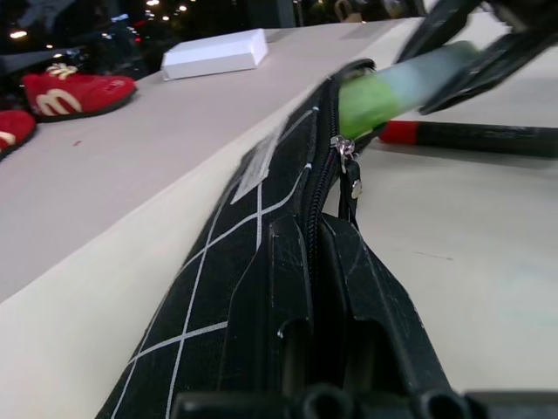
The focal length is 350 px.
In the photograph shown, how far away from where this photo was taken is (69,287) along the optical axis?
0.209 metres

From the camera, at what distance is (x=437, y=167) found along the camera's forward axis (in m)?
0.234

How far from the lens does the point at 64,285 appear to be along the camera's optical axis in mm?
212

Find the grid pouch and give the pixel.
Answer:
(261, 289)

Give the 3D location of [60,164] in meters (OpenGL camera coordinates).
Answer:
(-0.242, 0.051, -0.378)

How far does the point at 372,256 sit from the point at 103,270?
0.641ft

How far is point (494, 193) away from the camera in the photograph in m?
0.202

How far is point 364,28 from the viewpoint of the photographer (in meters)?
0.629

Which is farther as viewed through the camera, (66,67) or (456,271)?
(66,67)

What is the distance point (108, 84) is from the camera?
503mm

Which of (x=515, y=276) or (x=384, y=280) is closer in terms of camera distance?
(x=384, y=280)

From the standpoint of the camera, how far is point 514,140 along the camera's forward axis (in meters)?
0.218

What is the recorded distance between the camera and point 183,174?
30.0 cm

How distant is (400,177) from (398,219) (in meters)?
0.045

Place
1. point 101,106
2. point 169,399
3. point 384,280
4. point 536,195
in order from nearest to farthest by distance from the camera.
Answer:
point 384,280
point 169,399
point 536,195
point 101,106

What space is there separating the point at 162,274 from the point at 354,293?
16.3 centimetres

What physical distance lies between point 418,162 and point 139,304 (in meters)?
0.203

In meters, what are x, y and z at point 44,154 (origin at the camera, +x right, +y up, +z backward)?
(-0.285, 0.067, -0.415)
